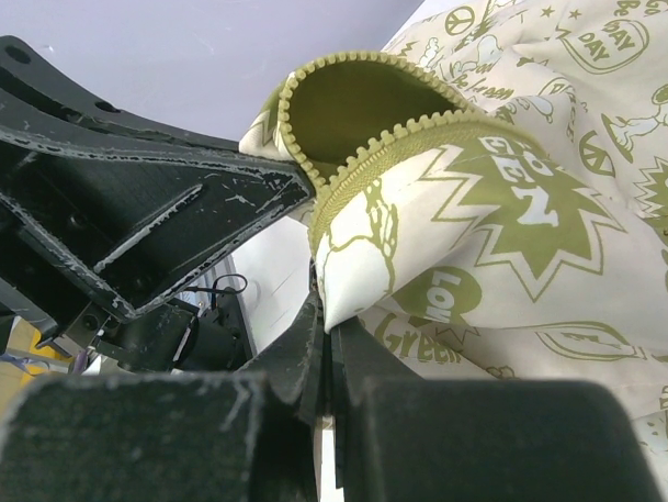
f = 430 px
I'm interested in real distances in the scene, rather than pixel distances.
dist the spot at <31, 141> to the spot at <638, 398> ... 233 millimeters
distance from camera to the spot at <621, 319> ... 124 millimeters
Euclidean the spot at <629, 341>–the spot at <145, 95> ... 643 millimeters
